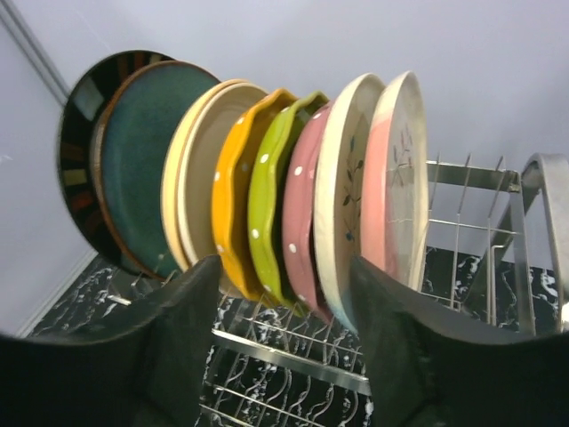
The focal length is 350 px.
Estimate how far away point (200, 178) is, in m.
0.259
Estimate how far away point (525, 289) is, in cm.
28.7
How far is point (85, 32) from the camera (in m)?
0.646
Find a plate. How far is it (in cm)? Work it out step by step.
Pixel: (347, 131)
Edges: (329, 306), (356, 79)
Apparent size = sqrt((356 - 329)**2 + (306 - 79)**2) = 229 px
Actual size ~ 15.3 cm
Distance from the camera = focal length * actual size / apparent size = 350 * 15.3 / 229 = 23.4 cm
